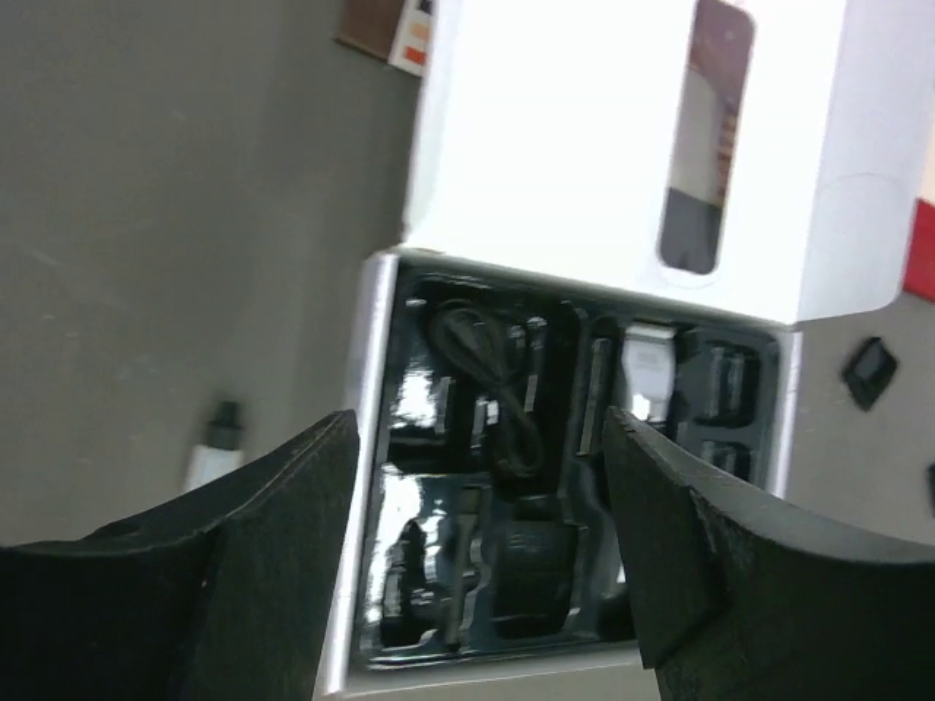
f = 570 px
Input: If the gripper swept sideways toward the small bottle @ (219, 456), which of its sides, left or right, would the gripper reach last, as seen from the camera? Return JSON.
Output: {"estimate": "left"}
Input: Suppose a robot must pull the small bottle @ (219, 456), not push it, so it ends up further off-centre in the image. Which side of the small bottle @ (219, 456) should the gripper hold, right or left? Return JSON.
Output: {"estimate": "left"}
